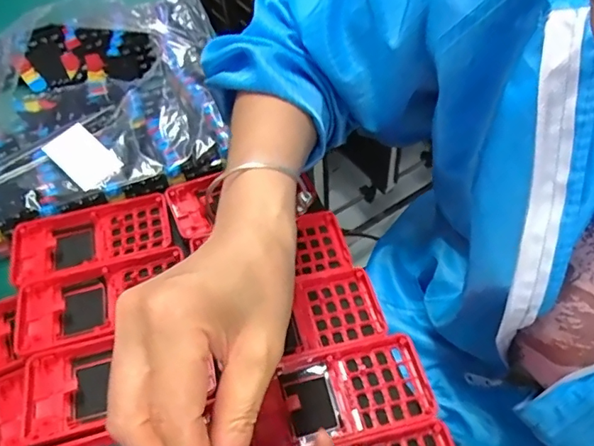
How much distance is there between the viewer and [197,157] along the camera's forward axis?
0.489 meters

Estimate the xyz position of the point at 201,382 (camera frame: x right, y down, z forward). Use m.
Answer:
(-0.039, 0.064, 0.206)

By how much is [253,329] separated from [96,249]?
24.7 cm

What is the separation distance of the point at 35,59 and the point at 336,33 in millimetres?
453

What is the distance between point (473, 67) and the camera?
300mm

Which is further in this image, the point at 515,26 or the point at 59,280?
the point at 59,280

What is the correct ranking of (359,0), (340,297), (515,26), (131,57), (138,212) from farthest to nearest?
(131,57), (138,212), (340,297), (359,0), (515,26)

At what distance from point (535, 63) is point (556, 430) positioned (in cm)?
19.1

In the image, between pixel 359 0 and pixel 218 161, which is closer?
pixel 359 0

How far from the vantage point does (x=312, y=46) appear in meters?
0.361

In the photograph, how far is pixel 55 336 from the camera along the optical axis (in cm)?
37.5

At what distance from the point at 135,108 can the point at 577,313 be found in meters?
0.462

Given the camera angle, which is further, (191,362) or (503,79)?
(503,79)

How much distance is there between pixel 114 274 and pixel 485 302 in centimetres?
27.9

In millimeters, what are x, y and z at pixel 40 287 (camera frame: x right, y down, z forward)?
(-197, 50, 402)

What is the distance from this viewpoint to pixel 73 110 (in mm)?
528

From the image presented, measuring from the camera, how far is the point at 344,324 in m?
0.376

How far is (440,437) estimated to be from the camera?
12.37 inches

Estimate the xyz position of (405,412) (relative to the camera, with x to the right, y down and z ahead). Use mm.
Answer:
(72, 126, 330)

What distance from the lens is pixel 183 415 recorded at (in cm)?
20.1

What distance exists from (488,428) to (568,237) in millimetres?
217

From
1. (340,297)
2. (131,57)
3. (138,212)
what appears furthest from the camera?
(131,57)

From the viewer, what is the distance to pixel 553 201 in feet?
0.744
